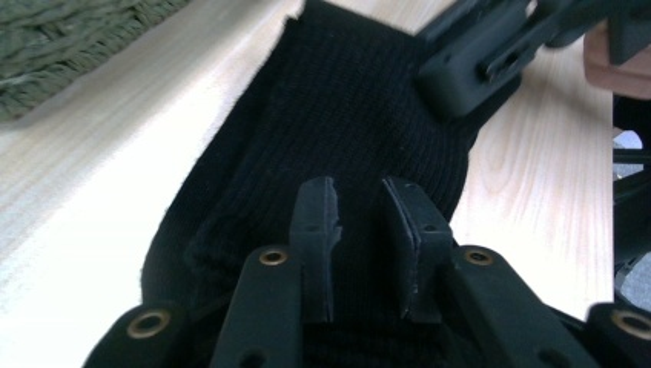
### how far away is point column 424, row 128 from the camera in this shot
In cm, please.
12.7

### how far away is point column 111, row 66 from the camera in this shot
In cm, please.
11.7

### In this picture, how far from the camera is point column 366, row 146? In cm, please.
11.1

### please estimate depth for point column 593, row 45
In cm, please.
15.3

